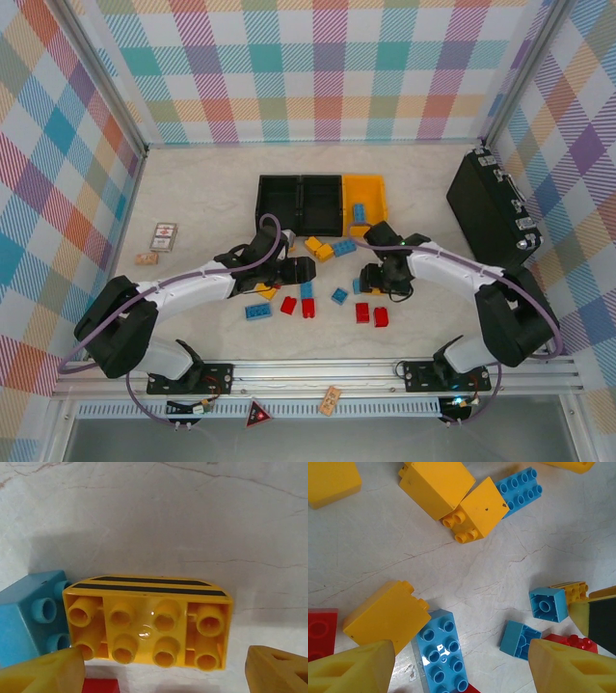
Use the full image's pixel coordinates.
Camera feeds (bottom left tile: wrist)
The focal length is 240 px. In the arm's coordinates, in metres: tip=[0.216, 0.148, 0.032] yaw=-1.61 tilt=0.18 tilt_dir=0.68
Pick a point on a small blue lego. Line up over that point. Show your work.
Small blue lego: at (24, 617)
Spot straight below the gripper: (163, 660)
Gap right in the image ≈ -0.048 m
Gap up in the image ≈ 0.020 m
Image right, in the arm's axes = (cos(yaw), sin(yaw)) = (cos(-1.61), sin(-1.61)) = (-0.039, -0.999)
Image up, in the arm's axes = (-sin(yaw), cos(yaw)) = (0.999, -0.039)
Move = gap right × image right + gap up × image up = -0.048 × (-0.039, -0.999) + 0.020 × (0.999, -0.039) = (0.022, 0.047) m
New position = tip + move = (0.216, 0.148) + (0.022, 0.047) = (0.238, 0.195) m
Length of the move = √(0.022² + 0.047²) = 0.052 m
Lined up already (within 0.02 m)? 0.052 ≥ 0.02, so no
